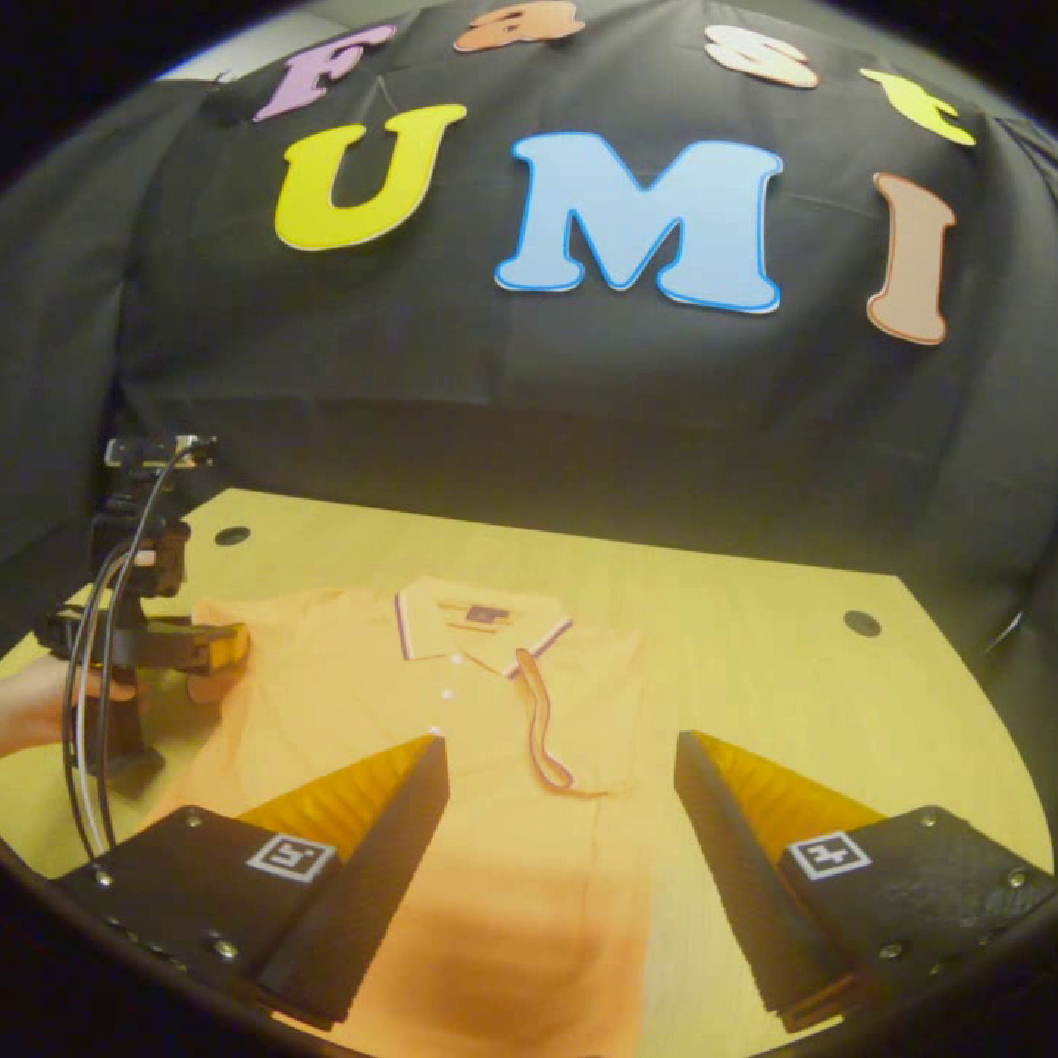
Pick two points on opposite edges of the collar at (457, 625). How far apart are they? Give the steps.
True size ~ 16.0 cm
Endpoints: (395, 614), (555, 642)
Apparent size = sqrt((555 - 395)**2 + (642 - 614)**2) = 162 px
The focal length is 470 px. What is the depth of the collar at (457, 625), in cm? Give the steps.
Depth = focal length * true size / apparent size = 470 * 16.0 / 162 = 46.4 cm
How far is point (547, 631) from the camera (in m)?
0.45
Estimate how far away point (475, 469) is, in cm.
62.3
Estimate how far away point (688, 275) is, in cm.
46.9
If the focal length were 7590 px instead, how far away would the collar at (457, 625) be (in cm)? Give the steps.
Depth = focal length * true size / apparent size = 7590 * 16.0 / 162 = 749.6 cm
